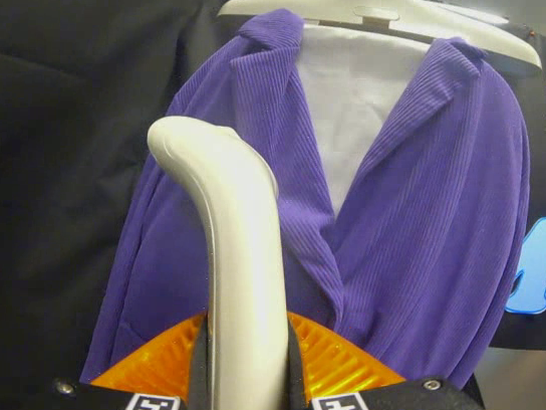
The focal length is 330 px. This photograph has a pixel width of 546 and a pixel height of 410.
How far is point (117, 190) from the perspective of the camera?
78.3 centimetres

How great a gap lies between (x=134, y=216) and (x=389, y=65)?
0.934ft

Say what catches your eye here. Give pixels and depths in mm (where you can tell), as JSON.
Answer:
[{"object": "white panel", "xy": [357, 99], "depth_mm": 269}, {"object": "garment steamer", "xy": [237, 250], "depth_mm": 124}, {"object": "purple ribbed jacket", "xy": [397, 220], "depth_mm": 234}, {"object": "pale plastic hanger", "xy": [387, 9]}]

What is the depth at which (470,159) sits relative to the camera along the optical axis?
22.2 cm

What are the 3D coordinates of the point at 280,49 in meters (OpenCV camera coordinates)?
(0.009, -0.154, 0.258)

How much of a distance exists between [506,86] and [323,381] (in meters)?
0.305

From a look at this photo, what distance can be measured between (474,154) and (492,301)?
15.1 centimetres

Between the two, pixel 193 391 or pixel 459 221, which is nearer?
pixel 193 391

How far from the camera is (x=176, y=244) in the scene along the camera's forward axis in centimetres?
26.7

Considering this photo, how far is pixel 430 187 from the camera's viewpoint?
0.230 m

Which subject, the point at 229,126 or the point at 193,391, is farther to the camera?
the point at 229,126

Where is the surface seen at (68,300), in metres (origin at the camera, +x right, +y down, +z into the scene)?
(-0.525, 0.306, 0.713)

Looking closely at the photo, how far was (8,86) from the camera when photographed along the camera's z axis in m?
0.492

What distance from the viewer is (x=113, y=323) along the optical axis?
0.281 m

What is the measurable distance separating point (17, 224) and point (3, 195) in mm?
85

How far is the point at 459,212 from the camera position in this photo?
0.226 m

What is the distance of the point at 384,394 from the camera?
0.069 m

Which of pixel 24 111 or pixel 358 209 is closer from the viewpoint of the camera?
pixel 358 209
